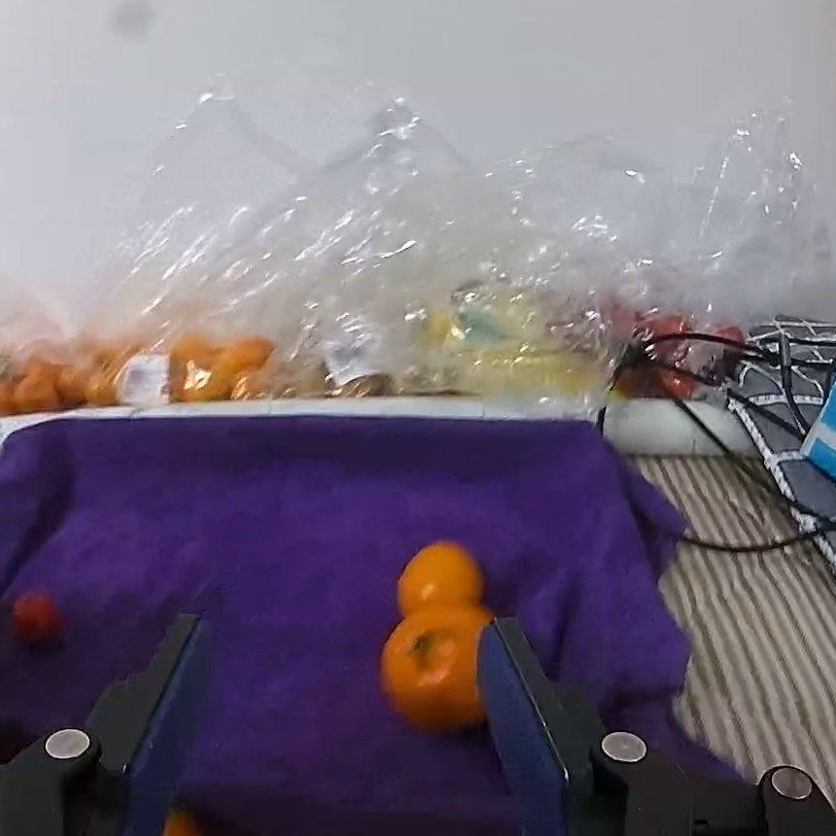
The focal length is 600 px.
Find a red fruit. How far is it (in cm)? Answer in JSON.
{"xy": [33, 620], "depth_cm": 23.8}
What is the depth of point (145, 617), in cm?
25.5
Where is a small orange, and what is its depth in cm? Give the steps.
Pixel: (438, 576)
Endpoints: (398, 582), (479, 568)
Size in pixels = sqrt((479 - 398)^2 + (582 - 568)^2) = 82 px
Actual size ≈ 3.2 cm
Distance = focal length * actual size / size in pixels = 600 * 3.2 / 82 = 23.4 cm
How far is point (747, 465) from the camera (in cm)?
29.8
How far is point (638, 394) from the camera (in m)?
0.321
